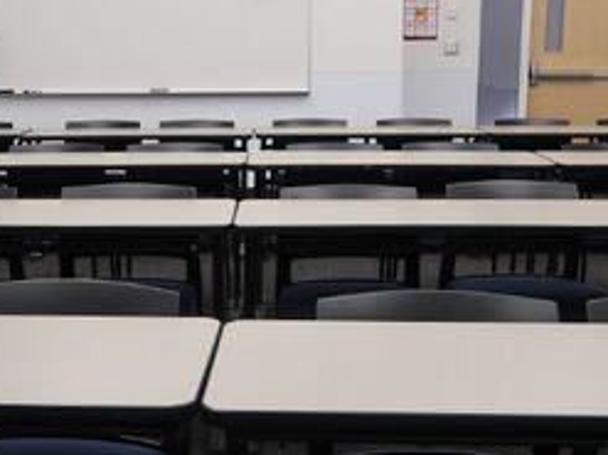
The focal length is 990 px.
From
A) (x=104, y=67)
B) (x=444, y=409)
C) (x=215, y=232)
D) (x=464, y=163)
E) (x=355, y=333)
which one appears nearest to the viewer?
(x=444, y=409)

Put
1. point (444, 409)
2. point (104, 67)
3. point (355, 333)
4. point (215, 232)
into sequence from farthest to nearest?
1. point (104, 67)
2. point (215, 232)
3. point (355, 333)
4. point (444, 409)

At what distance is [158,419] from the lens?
1.53m

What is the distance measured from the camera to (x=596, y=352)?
1835 millimetres

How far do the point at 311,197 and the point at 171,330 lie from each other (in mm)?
1853

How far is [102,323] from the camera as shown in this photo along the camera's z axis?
1.98 m

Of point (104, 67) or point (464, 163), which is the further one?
point (104, 67)

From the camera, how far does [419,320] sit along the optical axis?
2.17 m

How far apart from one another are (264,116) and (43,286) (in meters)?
5.83

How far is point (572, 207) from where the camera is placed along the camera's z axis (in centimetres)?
348

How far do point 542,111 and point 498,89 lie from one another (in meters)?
0.43

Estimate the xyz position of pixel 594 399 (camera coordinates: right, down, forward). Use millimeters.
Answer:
(463, 277, 1593)

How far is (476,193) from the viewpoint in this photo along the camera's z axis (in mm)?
3832

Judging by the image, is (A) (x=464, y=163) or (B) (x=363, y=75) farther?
(B) (x=363, y=75)

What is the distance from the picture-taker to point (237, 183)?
4.70 metres

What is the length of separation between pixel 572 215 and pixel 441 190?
1.44 m

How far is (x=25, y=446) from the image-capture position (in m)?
2.12

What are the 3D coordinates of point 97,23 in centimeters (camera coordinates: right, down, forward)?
(-162, -159, 772)

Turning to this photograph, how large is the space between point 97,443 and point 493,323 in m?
0.90

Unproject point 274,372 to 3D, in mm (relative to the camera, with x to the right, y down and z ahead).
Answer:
(-51, 250, 1683)

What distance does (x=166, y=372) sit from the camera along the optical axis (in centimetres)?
169

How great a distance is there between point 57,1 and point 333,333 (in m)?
6.42

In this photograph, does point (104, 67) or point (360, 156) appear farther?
point (104, 67)
